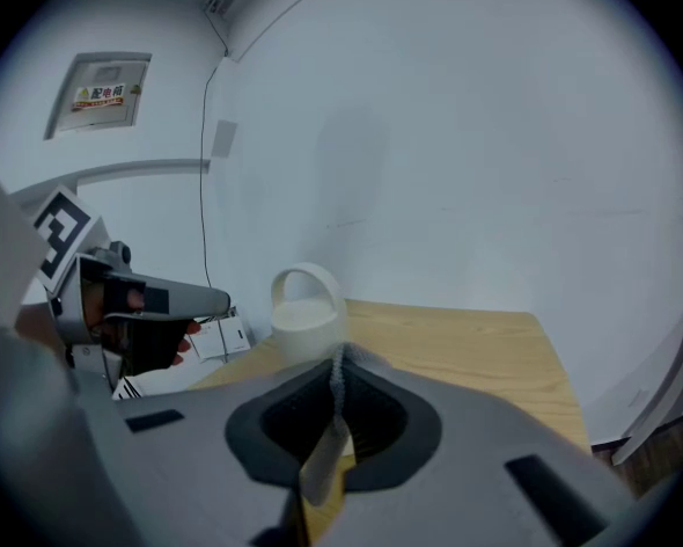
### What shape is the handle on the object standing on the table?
A rounded loop

### how far away is pixel <255, 328> from pixel <352, 234>
Give it in inches. Answer in JSON.
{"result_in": 36.2}

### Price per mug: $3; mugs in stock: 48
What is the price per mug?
The price per mug is $3.

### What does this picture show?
A gripper reaches over a table with a pale container on it, while a hand holds another gripper device at the left, in front of plain walls.

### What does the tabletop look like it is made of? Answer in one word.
Wood

